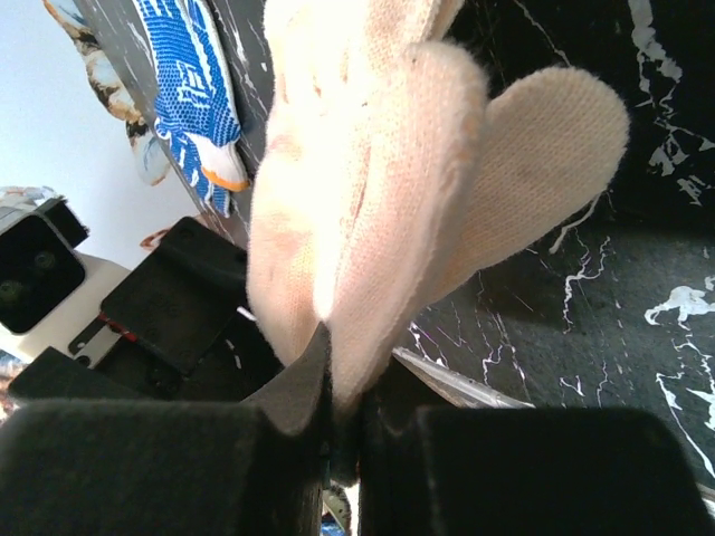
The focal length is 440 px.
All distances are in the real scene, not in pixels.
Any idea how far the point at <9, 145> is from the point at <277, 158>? 654 mm
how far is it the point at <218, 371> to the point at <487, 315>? 129 mm
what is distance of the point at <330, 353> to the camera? 106 mm
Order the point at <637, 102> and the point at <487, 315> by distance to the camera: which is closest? The point at <637, 102>
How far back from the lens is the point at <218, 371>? 209 mm
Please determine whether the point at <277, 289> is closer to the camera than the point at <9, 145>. Yes
